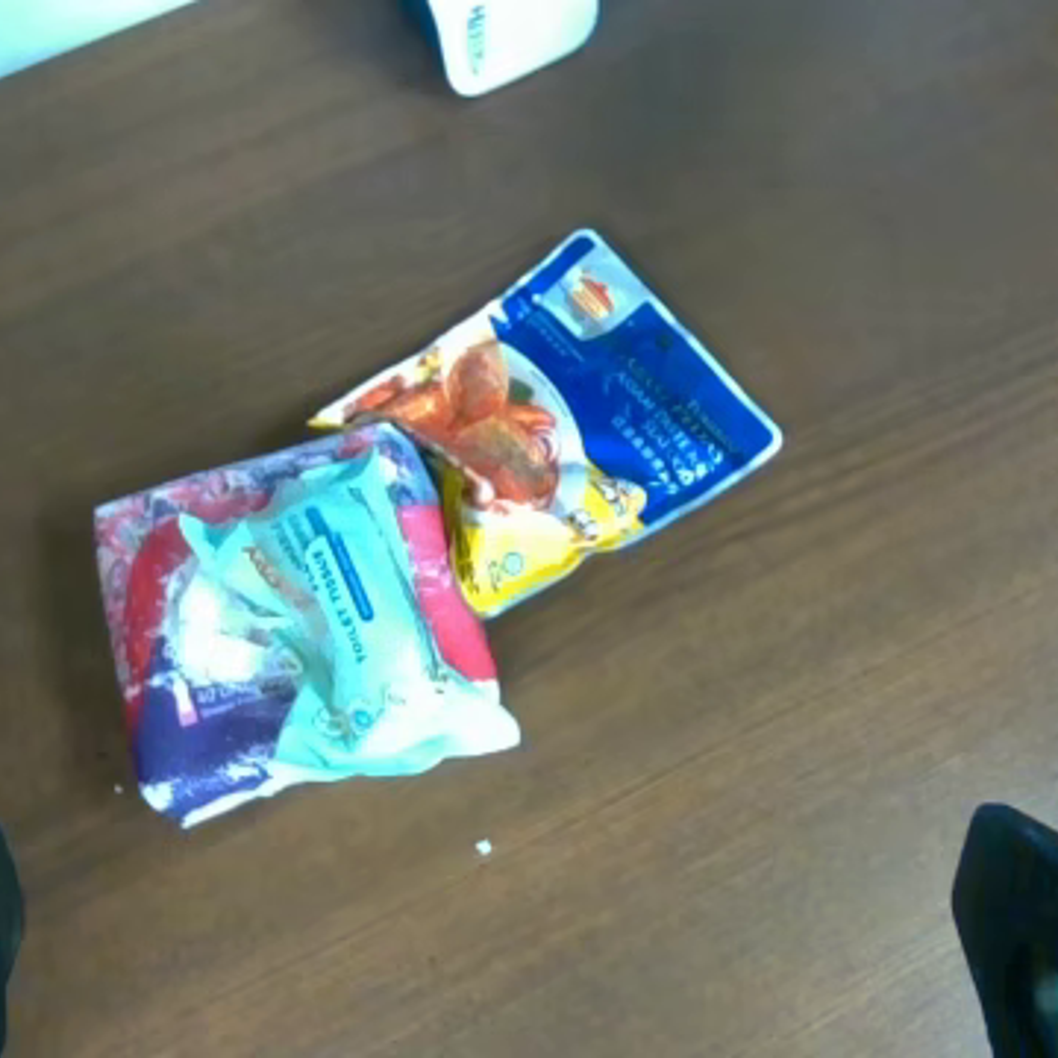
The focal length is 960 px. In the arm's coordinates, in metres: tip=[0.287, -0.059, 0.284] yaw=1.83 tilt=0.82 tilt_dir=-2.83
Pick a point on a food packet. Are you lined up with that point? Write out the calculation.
Food packet: pixel (580, 412)
Spot straight below the gripper: (529, 888)
Error right in the image ~ 0.024 m
Error up in the image ~ 0.195 m
Image right, in the arm's axes = (cos(yaw), sin(yaw)) = (cos(1.83), sin(1.83)) = (-0.256, 0.967)
Image up, in the arm's axes = (-sin(yaw), cos(yaw)) = (-0.967, -0.256)
Move = error right * image right + error up * image up = 0.024 * (-0.256, 0.967) + 0.195 * (-0.967, -0.256) = (-0.195, -0.027) m
Target = tip + move = (0.287, -0.059) + (-0.195, -0.027) = (0.092, -0.086) m
Distance to move = sqrt((-0.195)**2 + (-0.027)**2) = 0.197 m
Lined up (within 0.02 m)? 0.197 >= 0.02, so no
